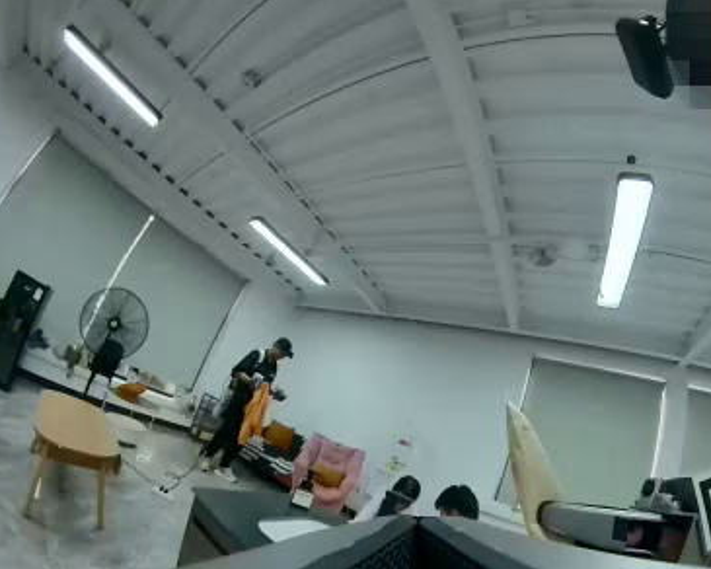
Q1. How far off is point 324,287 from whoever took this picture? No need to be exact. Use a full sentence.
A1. The photo places point 324,287 at a depth of 16 feet.

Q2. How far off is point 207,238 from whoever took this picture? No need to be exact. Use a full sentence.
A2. The photo places point 207,238 at a depth of 14 feet.

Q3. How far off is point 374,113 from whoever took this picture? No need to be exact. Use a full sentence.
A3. The photo places point 374,113 at a depth of 7 feet.

